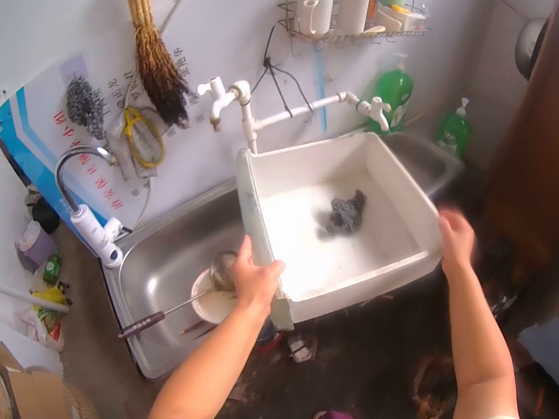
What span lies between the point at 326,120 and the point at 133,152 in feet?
1.84

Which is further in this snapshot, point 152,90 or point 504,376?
point 152,90

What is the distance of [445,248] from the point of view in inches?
16.35

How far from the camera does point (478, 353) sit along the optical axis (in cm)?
29.1

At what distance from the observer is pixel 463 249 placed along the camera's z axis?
390mm

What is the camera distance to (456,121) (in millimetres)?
820

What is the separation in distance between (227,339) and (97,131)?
0.43 metres

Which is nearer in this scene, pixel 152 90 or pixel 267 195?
pixel 152 90

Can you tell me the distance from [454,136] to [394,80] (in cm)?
28.8

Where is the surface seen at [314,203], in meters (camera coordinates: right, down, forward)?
(0.087, -0.016, 0.715)

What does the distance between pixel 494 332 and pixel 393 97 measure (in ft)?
2.53

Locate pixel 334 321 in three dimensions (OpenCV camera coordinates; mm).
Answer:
(253, 542, 1301)

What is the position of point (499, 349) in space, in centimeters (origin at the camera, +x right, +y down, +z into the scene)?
(29.9, 20.3, 28.0)

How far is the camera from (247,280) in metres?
0.40

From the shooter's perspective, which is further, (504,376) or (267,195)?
(267,195)

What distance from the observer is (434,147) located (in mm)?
859

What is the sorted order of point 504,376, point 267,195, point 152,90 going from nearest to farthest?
1. point 504,376
2. point 152,90
3. point 267,195

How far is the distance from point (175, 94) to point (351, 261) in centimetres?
49.6

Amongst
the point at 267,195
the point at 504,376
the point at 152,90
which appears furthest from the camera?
the point at 267,195

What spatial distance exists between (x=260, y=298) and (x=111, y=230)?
431 millimetres

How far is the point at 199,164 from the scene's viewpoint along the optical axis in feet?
2.40

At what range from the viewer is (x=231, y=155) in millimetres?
730

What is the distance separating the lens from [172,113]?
51.2cm
